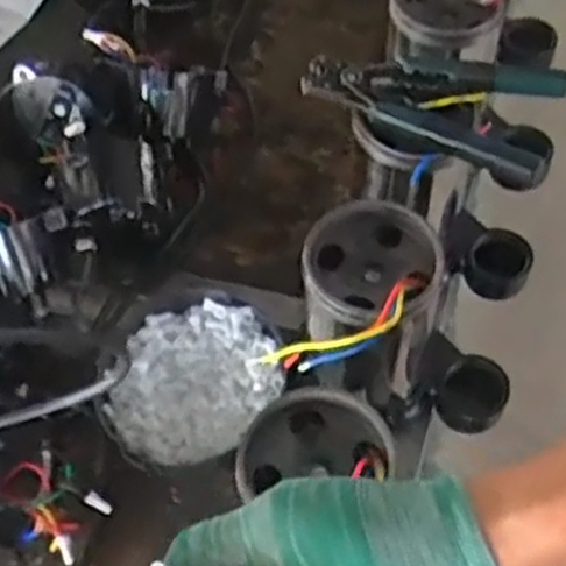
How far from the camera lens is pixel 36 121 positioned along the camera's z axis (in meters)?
0.843

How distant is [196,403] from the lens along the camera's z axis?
0.683 m

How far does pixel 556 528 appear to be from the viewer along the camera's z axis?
347 millimetres

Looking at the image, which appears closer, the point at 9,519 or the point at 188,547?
the point at 188,547

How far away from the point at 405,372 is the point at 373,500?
34.3 cm

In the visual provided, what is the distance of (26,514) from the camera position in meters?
0.654

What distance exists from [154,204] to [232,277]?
0.094 metres

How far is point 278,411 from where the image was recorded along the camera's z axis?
524 mm

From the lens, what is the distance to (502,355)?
5.567 ft

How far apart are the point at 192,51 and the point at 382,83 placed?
352mm

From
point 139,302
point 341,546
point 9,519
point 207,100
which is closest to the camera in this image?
point 341,546

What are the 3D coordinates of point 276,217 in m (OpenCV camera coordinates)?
(-0.004, -0.059, 0.808)

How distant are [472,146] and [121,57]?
372 millimetres

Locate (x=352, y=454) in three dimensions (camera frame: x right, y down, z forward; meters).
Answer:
(0.042, 0.101, 0.517)

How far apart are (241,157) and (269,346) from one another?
0.226 meters

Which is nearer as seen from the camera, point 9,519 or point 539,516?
point 539,516

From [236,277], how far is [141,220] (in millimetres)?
97

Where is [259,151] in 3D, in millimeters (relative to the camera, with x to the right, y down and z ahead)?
(-21, -123, 845)

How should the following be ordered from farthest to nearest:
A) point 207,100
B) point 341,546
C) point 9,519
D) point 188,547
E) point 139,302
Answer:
point 207,100 → point 139,302 → point 9,519 → point 188,547 → point 341,546

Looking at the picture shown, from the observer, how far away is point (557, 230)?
1.590m

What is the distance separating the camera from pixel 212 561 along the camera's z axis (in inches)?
14.42

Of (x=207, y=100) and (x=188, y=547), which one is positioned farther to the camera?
(x=207, y=100)

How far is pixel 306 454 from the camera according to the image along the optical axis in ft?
1.704
